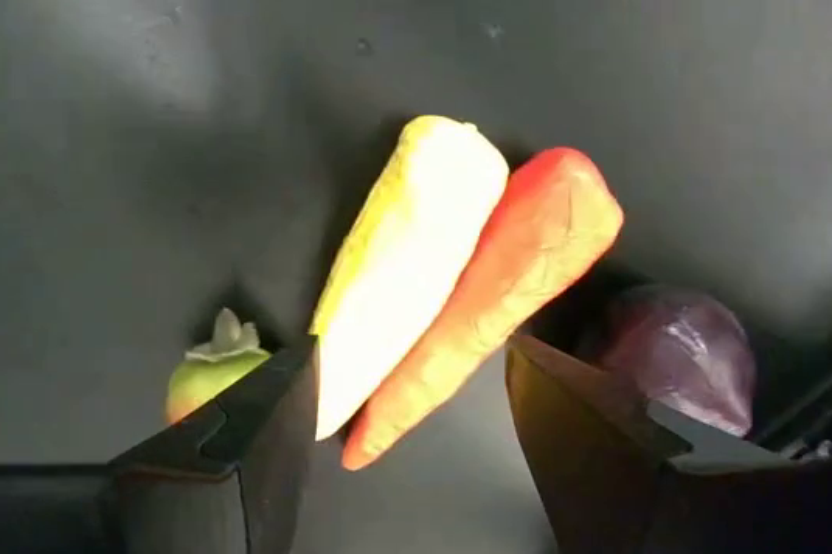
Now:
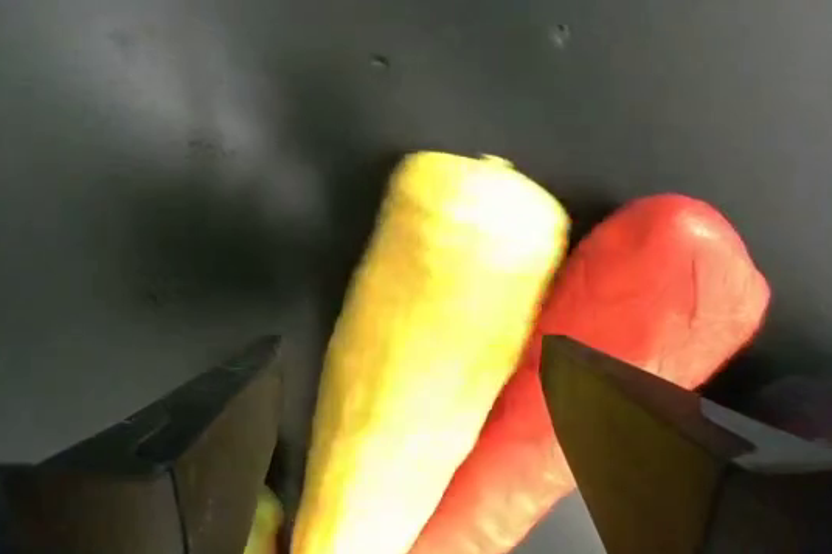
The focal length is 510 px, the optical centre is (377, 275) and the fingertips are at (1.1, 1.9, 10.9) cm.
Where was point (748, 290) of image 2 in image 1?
[607, 213]
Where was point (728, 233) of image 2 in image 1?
[595, 174]
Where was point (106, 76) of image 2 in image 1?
[131, 58]
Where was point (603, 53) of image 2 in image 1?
[523, 44]
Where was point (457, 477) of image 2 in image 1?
[416, 345]
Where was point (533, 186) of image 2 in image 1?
[490, 145]
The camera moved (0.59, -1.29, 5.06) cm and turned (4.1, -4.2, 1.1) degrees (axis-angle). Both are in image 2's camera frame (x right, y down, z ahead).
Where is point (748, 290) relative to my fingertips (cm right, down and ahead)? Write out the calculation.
In image 1: (607, 213)
Lens distortion: small
Without the rotation = (607, 213) rotated by (-4.1, 4.2, -1.1) degrees = (651, 243)
Shift in x = 651 − 748 = -97 px
Pixels from centre = 651 − 377 = 274 px
Depth = (focal length × move right − pixels from centre × move ahead) ÷ shift = (510 × 0.59 − 274 × 5.06) ÷ (-97) = (300.9 − 1386.44) ÷ (-97) = -1085.54 ÷ (-97) = 11.2 cm
Right of the camera ≈ 8.3 cm
Down from the camera ≈ 0.3 cm
Offset = (right, down, depth) − fingertips = (8.3, 0.3, 11.2) − (1.1, 1.9, 10.9) = (7.2, -1.6, 0.3) cm
Would closing now pinch that exact spot? no
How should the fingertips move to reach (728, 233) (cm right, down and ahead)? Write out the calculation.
In image 1: (595, 174)
Lens distortion: small
Without the rotation = (595, 174) rotated by (-4.1, 4.2, -1.1) degrees = (636, 204)
Shift in x = 636 − 728 = -92 px
Pixels from centre = 636 − 377 = 259 px
Depth = (focal length × move right − pixels from centre × move ahead) ÷ shift = (510 × 0.59 − 259 × 5.06) ÷ (-92) = (300.9 − 1310.54) ÷ (-92) = -1009.64 ÷ (-92) = 11.0 cm
Right of the camera = (x − centre x) × depth ÷ focal length = (728 − 377) × 11.0 ÷ 510 = 7.6 cm
Down from the camera = (y − centre y) × depth ÷ focal length = (233 − 275) × 11.0 ÷ 510 = -0.9 cm
Offset = (right, down, depth) − fingertips = (7.6, -0.9, 11.0) − (1.1, 1.9, 10.9) = (6.5, -2.8, 0.1) cm
Would closing now pinch that exact spot? no
